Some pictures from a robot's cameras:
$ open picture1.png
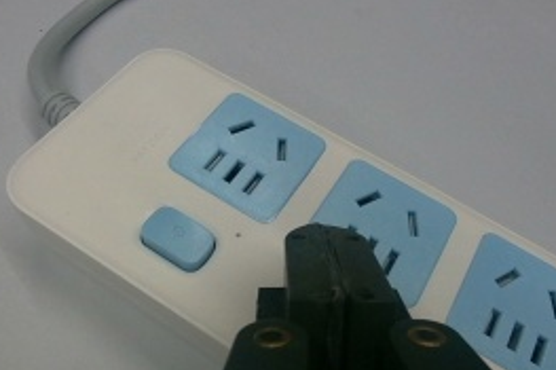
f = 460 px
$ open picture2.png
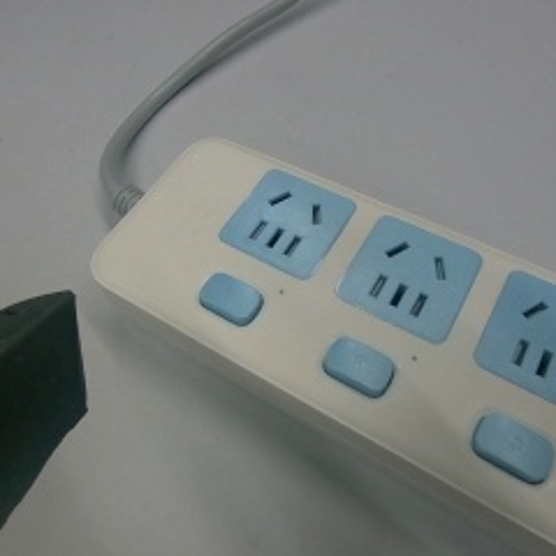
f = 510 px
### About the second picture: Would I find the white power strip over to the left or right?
Right

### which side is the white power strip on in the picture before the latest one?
Left

